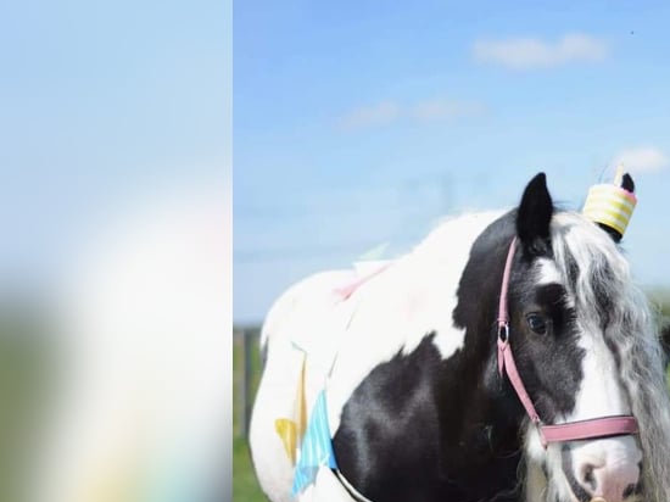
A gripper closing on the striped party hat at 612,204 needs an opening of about 0.08 m.
